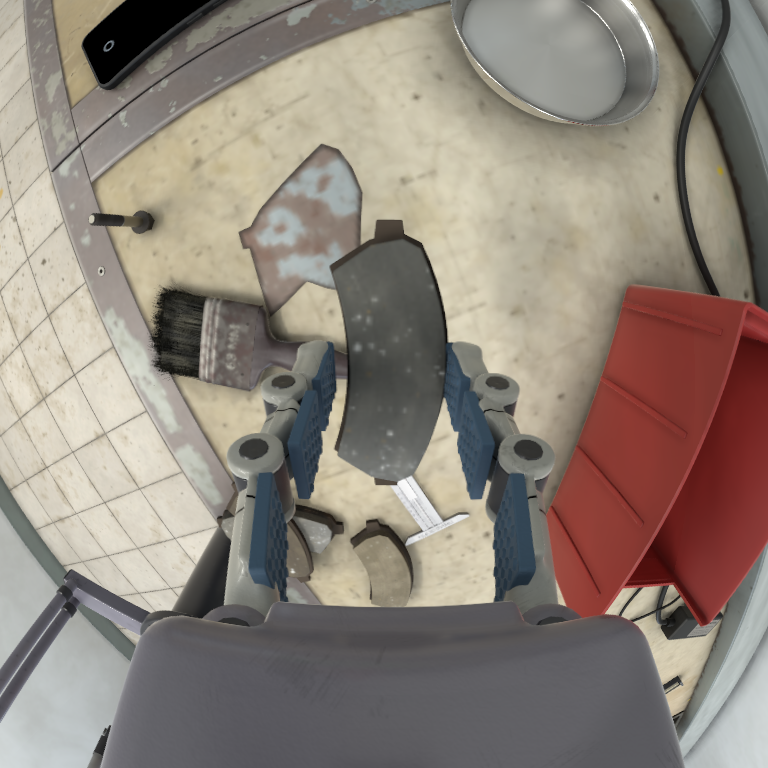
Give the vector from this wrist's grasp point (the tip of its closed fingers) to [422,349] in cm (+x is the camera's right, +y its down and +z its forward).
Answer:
(1.2, -1.5, 0.7)

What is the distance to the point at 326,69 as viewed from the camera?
210 millimetres

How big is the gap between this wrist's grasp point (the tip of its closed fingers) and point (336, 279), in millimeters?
45

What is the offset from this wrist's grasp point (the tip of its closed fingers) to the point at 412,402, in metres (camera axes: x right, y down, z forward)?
(0.009, 0.005, 0.013)

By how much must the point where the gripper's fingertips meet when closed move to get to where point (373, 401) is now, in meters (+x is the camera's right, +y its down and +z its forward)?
(-0.006, 0.004, 0.013)

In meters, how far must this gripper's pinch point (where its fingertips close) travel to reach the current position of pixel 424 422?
0.024

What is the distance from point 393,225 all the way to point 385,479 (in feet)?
0.337

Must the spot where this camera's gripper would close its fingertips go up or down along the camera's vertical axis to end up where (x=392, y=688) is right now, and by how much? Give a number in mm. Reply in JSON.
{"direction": "down", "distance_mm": 34}

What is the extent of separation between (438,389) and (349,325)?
0.042 meters

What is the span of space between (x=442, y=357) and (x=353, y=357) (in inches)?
1.31

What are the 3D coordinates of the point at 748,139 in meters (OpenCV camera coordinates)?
(0.292, -0.196, 0.175)

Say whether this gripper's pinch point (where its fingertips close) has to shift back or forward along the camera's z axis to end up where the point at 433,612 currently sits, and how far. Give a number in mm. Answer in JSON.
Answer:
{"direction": "back", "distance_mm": 89}

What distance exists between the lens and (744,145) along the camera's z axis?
0.183 meters

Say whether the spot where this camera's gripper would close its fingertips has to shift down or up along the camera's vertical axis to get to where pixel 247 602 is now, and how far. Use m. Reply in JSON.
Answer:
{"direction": "down", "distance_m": 0.040}

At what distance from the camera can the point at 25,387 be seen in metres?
1.248

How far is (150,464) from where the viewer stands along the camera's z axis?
1.338 meters

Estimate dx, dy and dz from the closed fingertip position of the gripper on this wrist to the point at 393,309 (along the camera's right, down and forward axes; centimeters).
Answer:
(0.1, -3.0, 0.2)

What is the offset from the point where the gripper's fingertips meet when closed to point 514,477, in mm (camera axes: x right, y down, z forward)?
(29, 19, -52)

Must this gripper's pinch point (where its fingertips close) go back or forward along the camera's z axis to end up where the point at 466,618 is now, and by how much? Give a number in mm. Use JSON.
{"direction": "back", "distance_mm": 90}

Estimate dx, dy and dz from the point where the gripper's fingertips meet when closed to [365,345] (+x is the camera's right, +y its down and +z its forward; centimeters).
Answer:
(-0.9, -1.7, 0.6)
